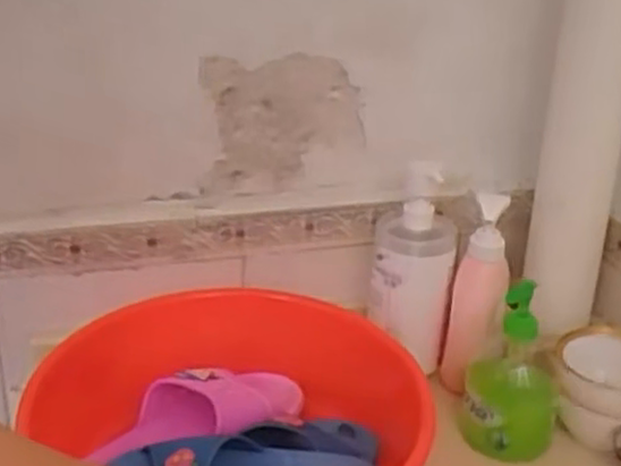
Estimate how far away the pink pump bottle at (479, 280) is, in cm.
78.9
